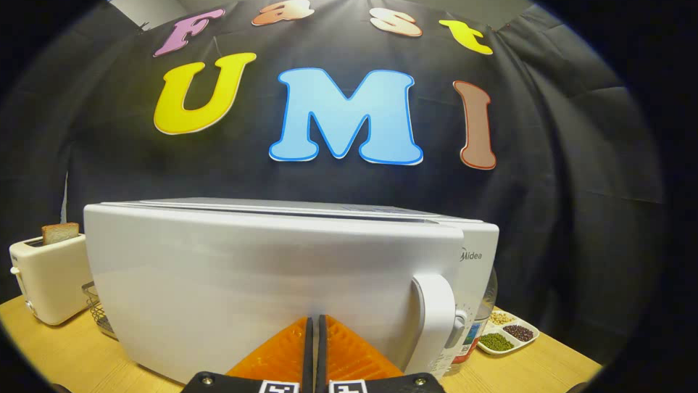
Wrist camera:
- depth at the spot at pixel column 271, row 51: 21 inches
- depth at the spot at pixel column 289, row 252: 5 inches
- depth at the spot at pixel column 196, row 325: 5 inches
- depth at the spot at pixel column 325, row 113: 21 inches
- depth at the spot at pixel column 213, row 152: 20 inches
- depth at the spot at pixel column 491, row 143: 23 inches
